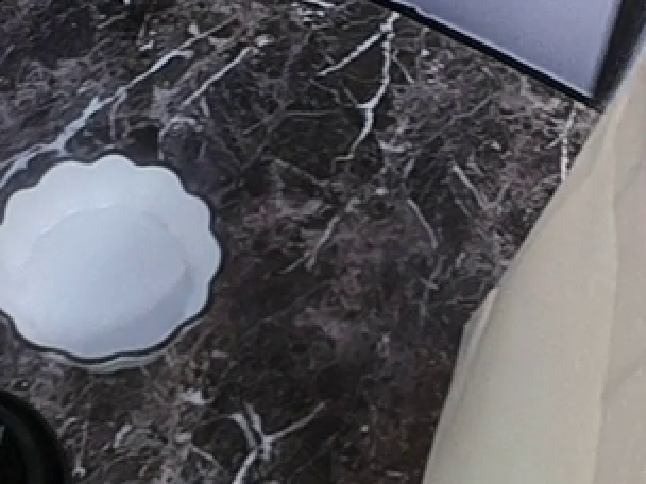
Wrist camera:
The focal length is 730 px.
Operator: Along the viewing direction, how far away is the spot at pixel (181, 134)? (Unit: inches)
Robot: 19.9 in.
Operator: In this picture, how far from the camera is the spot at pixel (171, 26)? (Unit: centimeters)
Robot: 56.6 cm.
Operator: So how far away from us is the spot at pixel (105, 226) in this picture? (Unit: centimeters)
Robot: 44.2 cm.
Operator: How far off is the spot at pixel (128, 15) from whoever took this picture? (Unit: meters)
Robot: 0.565 m.
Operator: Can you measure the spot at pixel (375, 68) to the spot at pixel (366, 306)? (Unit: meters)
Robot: 0.216 m.
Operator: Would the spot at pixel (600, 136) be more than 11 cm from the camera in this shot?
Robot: Yes.
